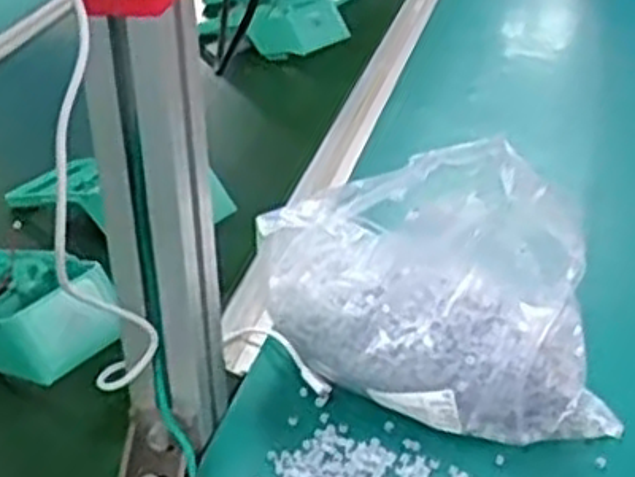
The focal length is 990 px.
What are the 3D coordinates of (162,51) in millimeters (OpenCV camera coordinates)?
(-67, -81, 426)

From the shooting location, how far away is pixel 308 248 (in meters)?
0.545

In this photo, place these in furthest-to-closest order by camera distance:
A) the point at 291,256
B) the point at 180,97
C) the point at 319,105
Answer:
the point at 319,105 > the point at 291,256 > the point at 180,97

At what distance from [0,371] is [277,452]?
185mm

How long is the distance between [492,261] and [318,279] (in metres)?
0.097

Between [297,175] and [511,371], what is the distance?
0.525 meters

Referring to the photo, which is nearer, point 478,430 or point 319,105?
point 478,430

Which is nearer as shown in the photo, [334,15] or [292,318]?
[292,318]

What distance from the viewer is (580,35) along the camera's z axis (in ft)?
3.856

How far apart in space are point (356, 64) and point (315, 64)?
0.062 meters

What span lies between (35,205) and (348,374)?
1.096 feet

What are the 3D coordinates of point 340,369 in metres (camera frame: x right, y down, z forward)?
(0.013, 0.074, 0.562)

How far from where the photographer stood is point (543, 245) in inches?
21.68

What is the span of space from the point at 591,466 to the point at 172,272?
0.819 feet

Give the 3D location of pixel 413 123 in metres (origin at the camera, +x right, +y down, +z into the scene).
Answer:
(0.097, -0.117, 1.012)

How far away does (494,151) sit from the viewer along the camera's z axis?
21.13 inches

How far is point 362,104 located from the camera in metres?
1.024

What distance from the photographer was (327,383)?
0.587 m

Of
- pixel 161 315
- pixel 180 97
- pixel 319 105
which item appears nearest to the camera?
pixel 180 97

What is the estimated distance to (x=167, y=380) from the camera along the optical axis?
0.514m

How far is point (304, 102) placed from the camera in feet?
3.381

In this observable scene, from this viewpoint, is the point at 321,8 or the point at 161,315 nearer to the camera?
the point at 161,315

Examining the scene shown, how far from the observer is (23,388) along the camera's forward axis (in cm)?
60.1
